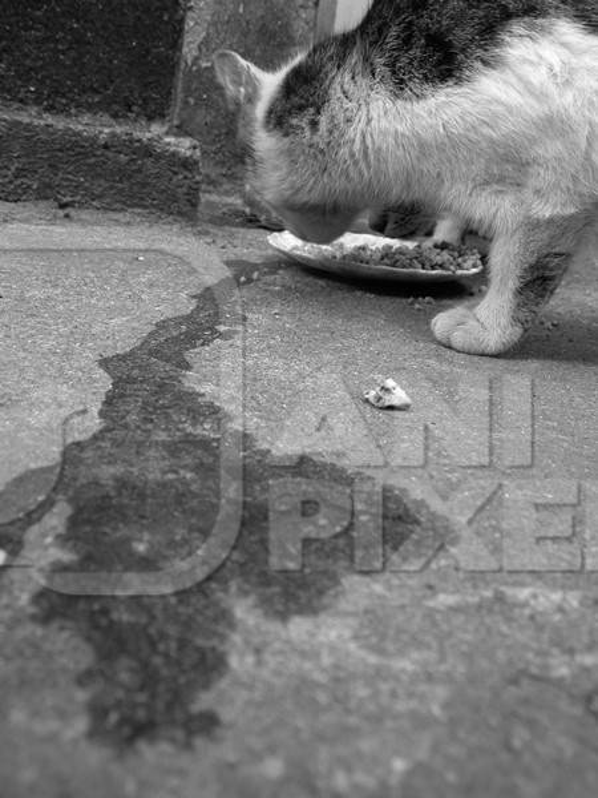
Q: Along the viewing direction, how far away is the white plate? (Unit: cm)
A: 100.1 cm.
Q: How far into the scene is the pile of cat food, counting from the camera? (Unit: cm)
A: 104.6 cm.
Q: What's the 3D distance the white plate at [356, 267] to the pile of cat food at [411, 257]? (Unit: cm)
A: 6.4 cm.
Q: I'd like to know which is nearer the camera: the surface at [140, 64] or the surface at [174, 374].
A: The surface at [174, 374].
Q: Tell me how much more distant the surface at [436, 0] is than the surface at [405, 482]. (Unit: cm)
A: 18.6 cm.
